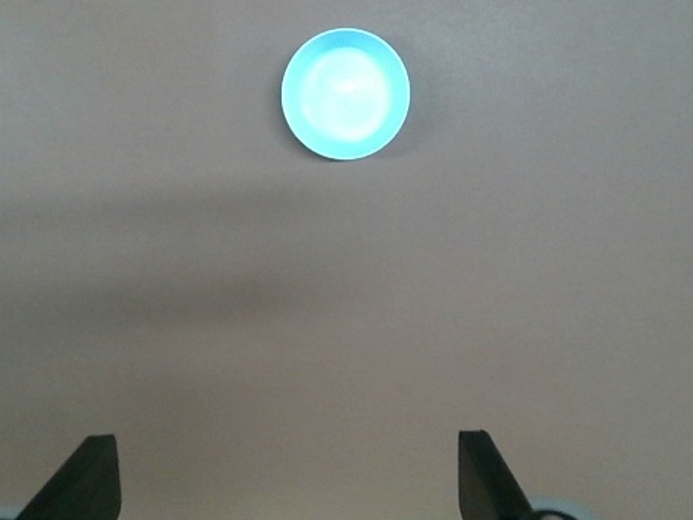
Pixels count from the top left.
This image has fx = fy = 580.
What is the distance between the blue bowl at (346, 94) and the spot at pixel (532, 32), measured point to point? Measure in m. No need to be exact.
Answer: 0.19m
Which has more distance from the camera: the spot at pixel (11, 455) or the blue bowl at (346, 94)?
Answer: the spot at pixel (11, 455)
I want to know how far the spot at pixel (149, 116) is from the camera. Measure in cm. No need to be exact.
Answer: 57cm
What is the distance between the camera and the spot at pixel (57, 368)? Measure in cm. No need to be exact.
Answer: 63cm
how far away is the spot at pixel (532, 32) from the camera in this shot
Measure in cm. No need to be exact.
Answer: 56cm
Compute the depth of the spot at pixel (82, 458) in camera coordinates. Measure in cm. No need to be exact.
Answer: 13cm
